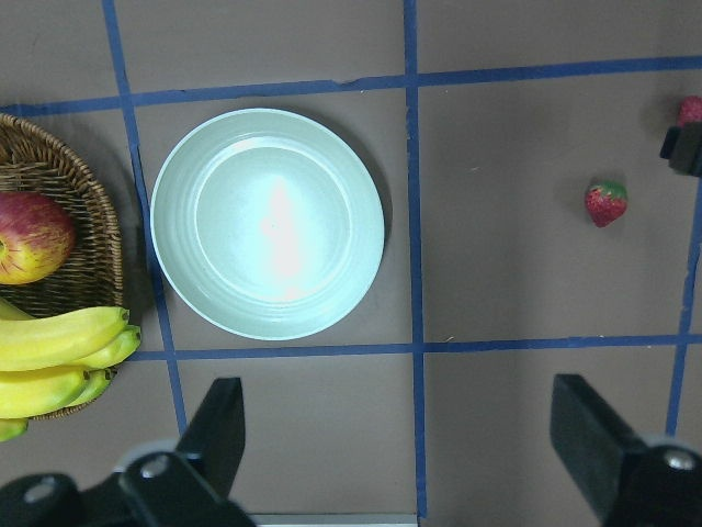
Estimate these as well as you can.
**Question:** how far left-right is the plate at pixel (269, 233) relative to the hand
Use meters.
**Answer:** left by 0.097 m

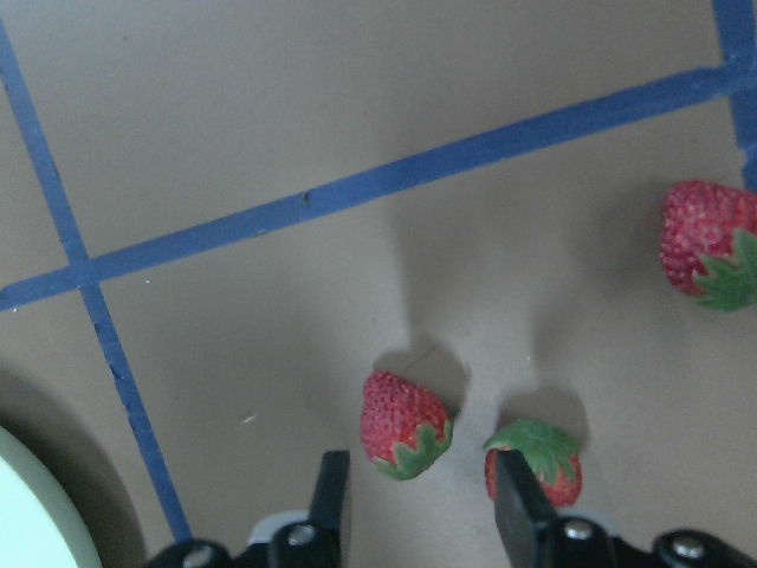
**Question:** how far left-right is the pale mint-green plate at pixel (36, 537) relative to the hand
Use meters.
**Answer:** left by 0.166 m

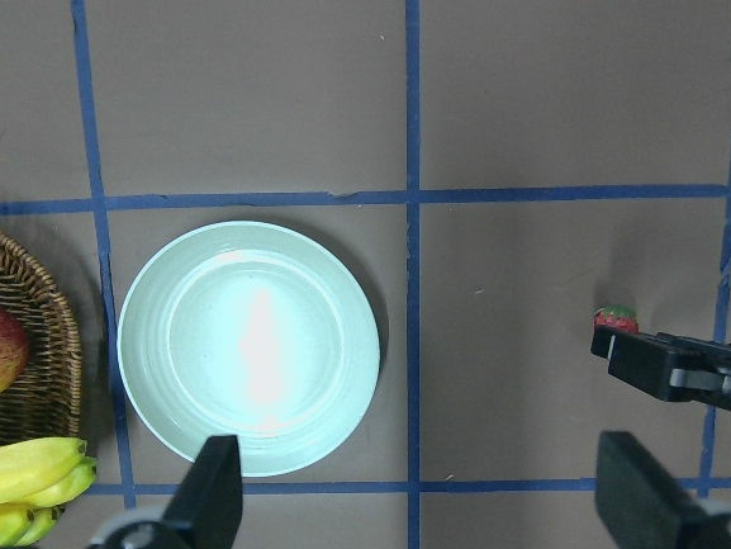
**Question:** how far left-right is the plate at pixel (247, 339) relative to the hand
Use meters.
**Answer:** left by 0.117 m

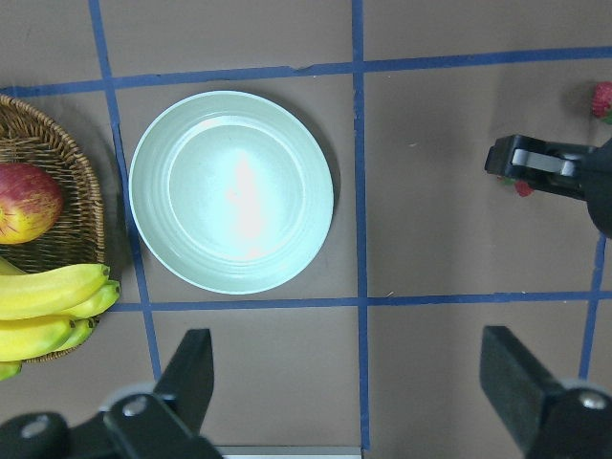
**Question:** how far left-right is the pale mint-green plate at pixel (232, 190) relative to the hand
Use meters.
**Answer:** left by 0.098 m

